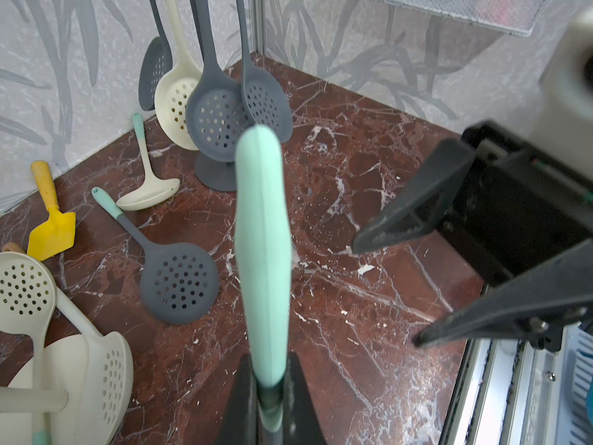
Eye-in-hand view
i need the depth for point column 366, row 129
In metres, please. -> 0.580 m
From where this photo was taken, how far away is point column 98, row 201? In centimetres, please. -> 41.4 cm
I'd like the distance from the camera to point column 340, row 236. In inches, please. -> 16.8 in
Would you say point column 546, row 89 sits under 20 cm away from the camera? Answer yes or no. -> Yes
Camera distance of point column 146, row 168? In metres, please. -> 0.462 m
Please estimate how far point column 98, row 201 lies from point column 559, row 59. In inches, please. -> 21.2 in
